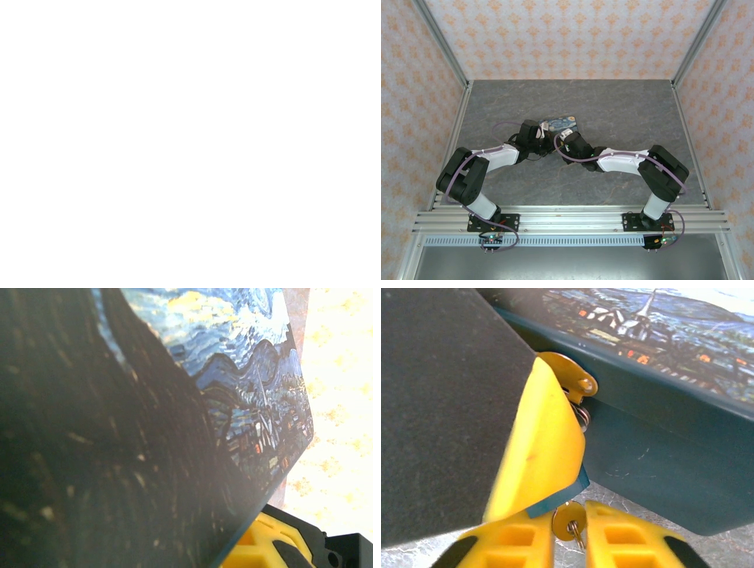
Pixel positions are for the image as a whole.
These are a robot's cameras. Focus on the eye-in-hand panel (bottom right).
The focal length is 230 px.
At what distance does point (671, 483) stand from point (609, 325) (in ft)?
0.211

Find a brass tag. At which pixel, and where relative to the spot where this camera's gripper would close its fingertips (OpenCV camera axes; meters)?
(568, 520), offset (-0.001, -0.002, -0.014)

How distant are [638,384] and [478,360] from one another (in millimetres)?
39

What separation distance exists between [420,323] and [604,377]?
43 millimetres

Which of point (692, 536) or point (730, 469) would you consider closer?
point (730, 469)

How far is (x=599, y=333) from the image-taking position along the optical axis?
0.074 metres

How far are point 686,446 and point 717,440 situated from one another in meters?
0.012

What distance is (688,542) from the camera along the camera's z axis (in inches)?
5.42

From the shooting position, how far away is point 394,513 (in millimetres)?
37

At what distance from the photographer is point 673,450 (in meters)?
0.076

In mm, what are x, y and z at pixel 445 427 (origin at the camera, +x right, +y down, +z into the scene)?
(-22, 0, 41)

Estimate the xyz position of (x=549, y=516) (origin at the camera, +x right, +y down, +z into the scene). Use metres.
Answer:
(-0.007, 0.030, 0.077)

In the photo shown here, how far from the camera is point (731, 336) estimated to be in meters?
0.066

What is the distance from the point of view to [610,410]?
78 millimetres

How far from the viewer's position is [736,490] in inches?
2.90

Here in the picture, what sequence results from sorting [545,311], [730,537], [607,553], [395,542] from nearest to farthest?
1. [395,542]
2. [607,553]
3. [545,311]
4. [730,537]

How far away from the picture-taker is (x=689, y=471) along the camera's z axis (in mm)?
79

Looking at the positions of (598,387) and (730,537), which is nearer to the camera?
(598,387)
